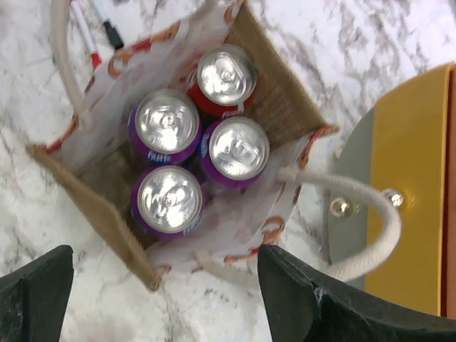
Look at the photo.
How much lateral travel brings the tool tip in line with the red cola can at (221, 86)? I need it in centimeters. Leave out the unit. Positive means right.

+4.5

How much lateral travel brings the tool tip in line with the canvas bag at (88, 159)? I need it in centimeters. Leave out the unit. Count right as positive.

-8.2

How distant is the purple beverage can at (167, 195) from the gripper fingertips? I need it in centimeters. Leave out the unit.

14.2

